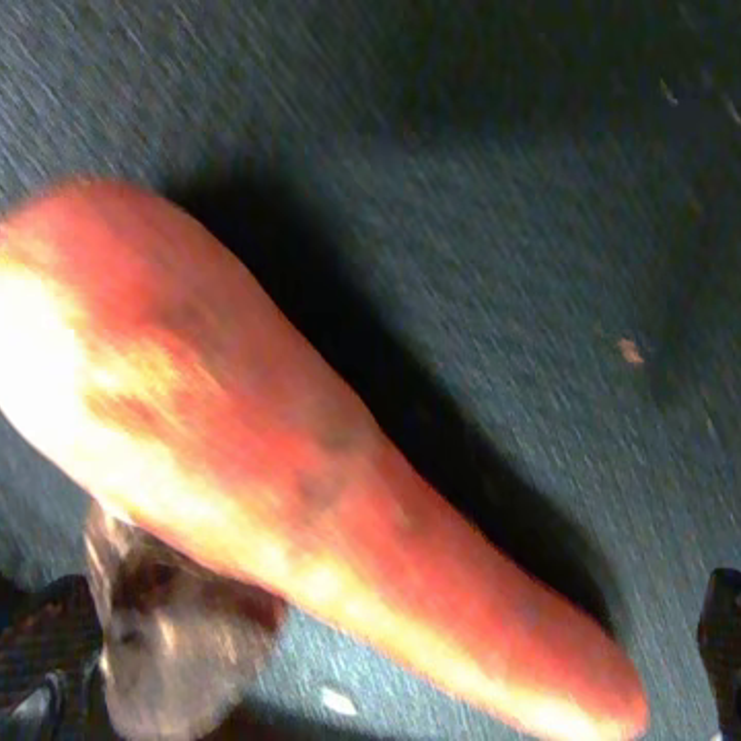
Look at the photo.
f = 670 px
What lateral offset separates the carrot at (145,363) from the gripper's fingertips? left 0.031 metres
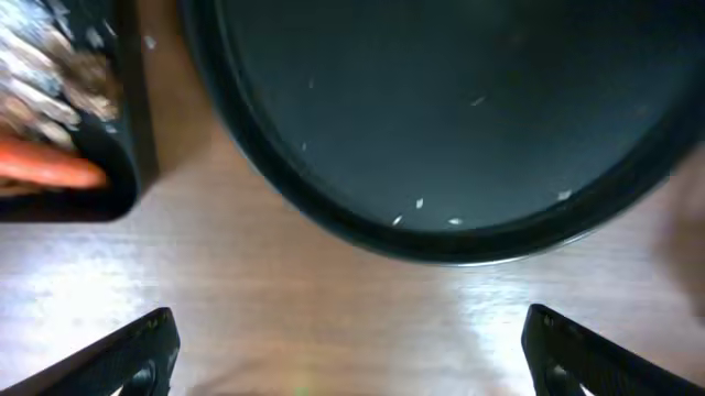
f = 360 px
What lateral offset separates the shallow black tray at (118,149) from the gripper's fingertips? left 0.157 metres
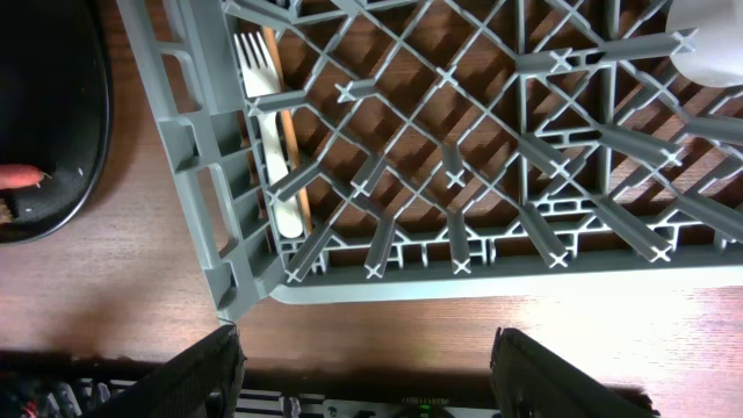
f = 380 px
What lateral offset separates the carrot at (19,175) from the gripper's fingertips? left 0.329 metres
